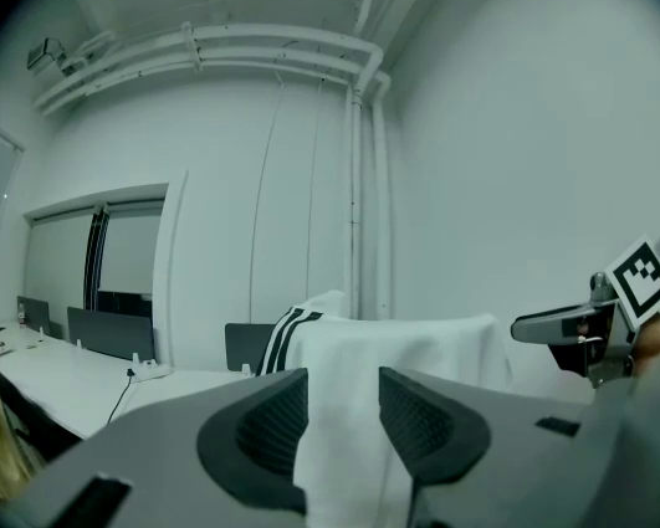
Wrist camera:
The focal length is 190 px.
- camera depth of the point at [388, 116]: 53 inches
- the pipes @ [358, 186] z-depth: 44 inches
